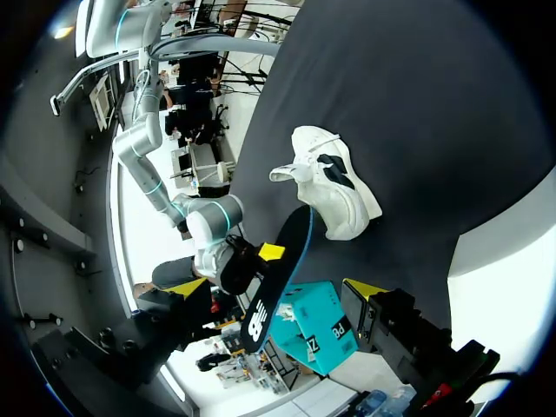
The camera is separated from the point at x=261, y=266 by 0.4 m.
The depth of the point at x=212, y=113 is 3.2 m.
Of the point at x=148, y=275 and the point at x=176, y=139, the one sitting further away is the point at x=176, y=139.
Of the point at x=334, y=271 and the point at x=223, y=332, the one nearer the lens is the point at x=334, y=271.
In this image, the depth of the point at x=238, y=148 is roughly 2.9 m.
From the point at x=212, y=113 to the point at x=261, y=266 it is 3.8 m.
The estimated distance from the point at x=176, y=139 to the point at x=334, y=271 is 4.2 m.
